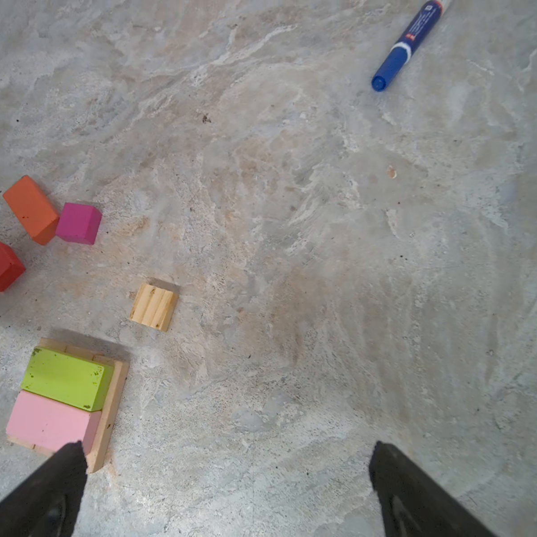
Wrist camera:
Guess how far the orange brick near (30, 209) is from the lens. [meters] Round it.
0.28
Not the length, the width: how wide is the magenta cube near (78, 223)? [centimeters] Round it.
3
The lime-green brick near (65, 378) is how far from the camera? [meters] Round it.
0.22
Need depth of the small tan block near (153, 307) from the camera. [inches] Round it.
9
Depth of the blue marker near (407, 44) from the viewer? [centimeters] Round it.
26
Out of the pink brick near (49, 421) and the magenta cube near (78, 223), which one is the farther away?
magenta cube
